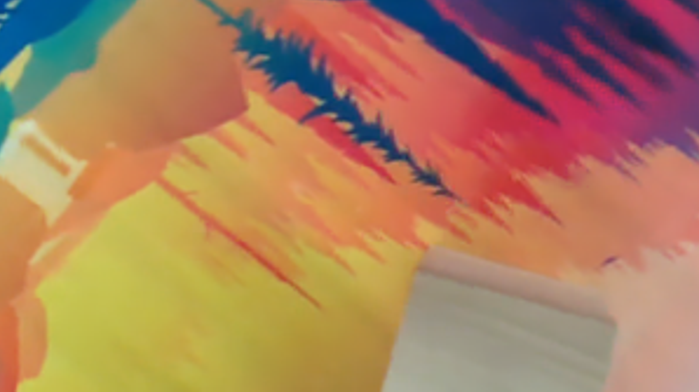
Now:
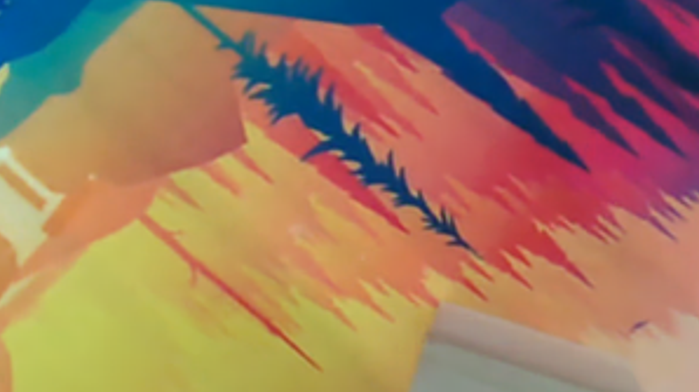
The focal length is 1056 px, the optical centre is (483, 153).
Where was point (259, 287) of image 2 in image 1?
[265, 239]
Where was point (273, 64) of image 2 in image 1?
[269, 37]
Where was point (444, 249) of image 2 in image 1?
[431, 199]
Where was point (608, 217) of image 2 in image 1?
[578, 164]
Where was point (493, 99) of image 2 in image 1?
[470, 62]
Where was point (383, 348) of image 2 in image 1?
[379, 290]
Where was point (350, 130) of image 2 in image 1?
[342, 94]
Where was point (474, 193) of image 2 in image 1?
[456, 147]
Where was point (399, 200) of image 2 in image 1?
[389, 156]
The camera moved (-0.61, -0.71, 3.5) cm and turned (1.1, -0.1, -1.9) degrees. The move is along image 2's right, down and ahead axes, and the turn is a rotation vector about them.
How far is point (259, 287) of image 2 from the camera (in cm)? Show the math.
Match in image 1: (265, 239)
Lens distortion: small
Corrected for the turn = (265, 239) rotated by (-1.1, 0.1, 1.9) degrees = (263, 252)
Parallax in y = 252 - 287 = -35 px
Pixels from centre = 252 - 153 = 99 px
Depth = (focal length × move down - pixels from centre × move ahead) / parallax = (1056 × (-0.71) - 99 × 3.5) / (-35) = (-749.76 - 346.5) / (-35) = -1096.26 / (-35) = 31.3 cm
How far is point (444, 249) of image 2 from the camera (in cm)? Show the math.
Match in image 1: (431, 199)
Lens distortion: small
Corrected for the turn = (431, 199) rotated by (-1.1, 0.1, 1.9) degrees = (431, 218)
Parallax in y = 218 - 249 = -31 px
Pixels from centre = 218 - 153 = 65 px
Depth = (focal length × move down - pixels from centre × move ahead) / parallax = (1056 × (-0.71) - 65 × 3.5) / (-31) = (-749.76 - 227.5) / (-31) = -977.26 / (-31) = 31.5 cm
